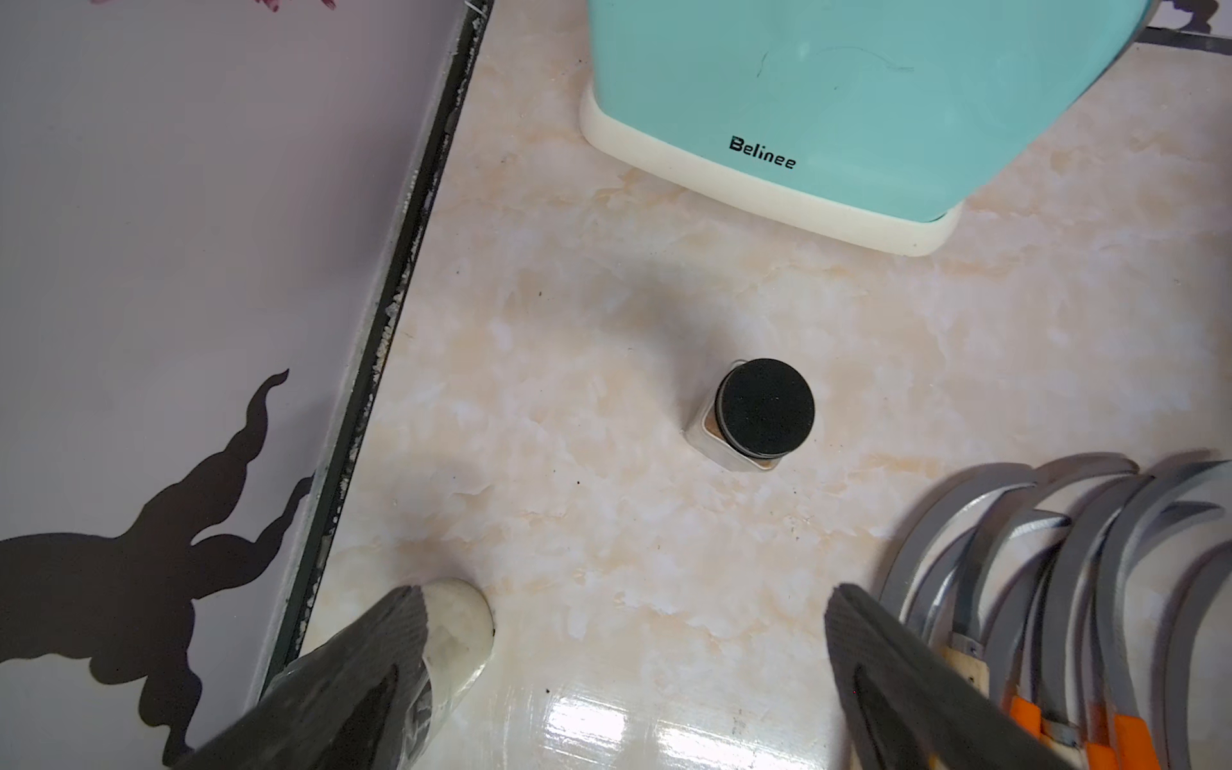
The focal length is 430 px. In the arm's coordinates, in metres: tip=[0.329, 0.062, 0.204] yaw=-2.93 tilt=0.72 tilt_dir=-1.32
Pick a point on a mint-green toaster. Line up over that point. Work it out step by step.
Mint-green toaster: at (836, 116)
Where the gripper would land: (630, 529)
Gap right in the picture ≈ 0.112 m
Gap up in the picture ≈ 0.202 m
Picture right, in the arm's axes = (cos(yaw), sin(yaw)) = (cos(-2.93), sin(-2.93)) = (-0.978, -0.210)
Picture up, in the arm's axes = (-sin(yaw), cos(yaw)) = (0.210, -0.978)
Move = gap right × picture right + gap up × picture up = 0.112 × (-0.978, -0.210) + 0.202 × (0.210, -0.978) = (-0.067, -0.221) m
Target = tip + move = (0.329, 0.062) + (-0.067, -0.221) = (0.262, -0.159) m
Distance to move = √((-0.067)² + (-0.221)²) = 0.231 m
Lined up already (within 0.02 m)? 0.231 ≥ 0.02, so no
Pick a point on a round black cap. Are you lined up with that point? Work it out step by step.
Round black cap: at (763, 402)
Where the gripper would land: (630, 529)
Gap right in the picture ≈ 0.062 m
Gap up in the picture ≈ 0.058 m
Picture right, in the arm's axes = (cos(yaw), sin(yaw)) = (cos(-2.93), sin(-2.93)) = (-0.978, -0.210)
Picture up, in the arm's axes = (-sin(yaw), cos(yaw)) = (0.210, -0.978)
Move = gap right × picture right + gap up × picture up = 0.062 × (-0.978, -0.210) + 0.058 × (0.210, -0.978) = (-0.048, -0.070) m
Target = tip + move = (0.329, 0.062) + (-0.048, -0.070) = (0.281, -0.008) m
Distance to move = √((-0.048)² + (-0.070)²) = 0.085 m
Lined up (within 0.02 m)? 0.085 ≥ 0.02, so no
